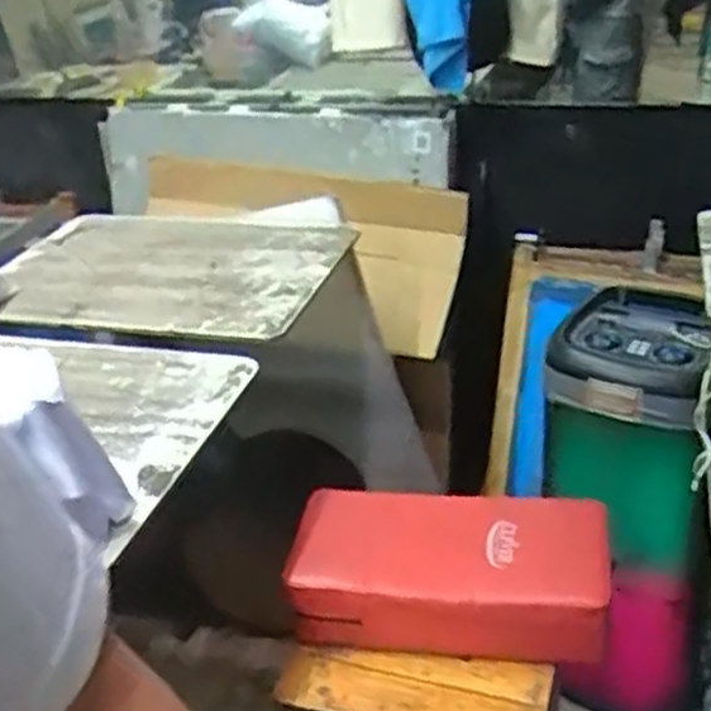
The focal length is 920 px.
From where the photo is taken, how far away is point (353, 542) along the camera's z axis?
119.0cm

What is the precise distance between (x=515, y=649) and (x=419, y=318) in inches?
28.83

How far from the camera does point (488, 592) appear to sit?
111.1cm

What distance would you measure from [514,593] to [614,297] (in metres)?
0.512

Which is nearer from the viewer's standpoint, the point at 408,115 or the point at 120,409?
the point at 120,409

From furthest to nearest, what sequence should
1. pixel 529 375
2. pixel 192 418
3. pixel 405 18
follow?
pixel 529 375 → pixel 405 18 → pixel 192 418

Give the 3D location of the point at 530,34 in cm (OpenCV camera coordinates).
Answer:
(32.0, -58.6, 165.3)

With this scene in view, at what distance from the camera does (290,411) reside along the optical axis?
1847mm

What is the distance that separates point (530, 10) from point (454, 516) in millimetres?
947

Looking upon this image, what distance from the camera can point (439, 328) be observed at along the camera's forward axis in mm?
1736

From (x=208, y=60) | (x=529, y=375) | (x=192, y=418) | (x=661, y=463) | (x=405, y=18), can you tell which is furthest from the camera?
(x=208, y=60)

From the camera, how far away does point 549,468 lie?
1468 millimetres

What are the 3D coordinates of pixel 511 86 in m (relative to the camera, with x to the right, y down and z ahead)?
(0.332, -0.572, 1.926)

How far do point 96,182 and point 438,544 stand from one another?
120.4cm

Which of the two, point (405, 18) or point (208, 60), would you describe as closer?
point (405, 18)

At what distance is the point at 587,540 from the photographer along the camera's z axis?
1.158 m

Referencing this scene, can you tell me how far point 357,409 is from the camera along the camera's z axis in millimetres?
1743

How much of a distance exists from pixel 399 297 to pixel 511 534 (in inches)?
25.94

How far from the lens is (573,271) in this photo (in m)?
1.766

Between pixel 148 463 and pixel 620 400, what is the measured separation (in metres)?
0.654

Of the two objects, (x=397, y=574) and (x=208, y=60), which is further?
(x=208, y=60)

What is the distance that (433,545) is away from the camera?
47.03 inches

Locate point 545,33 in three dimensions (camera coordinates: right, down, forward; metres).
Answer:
(0.345, -0.584, 1.638)
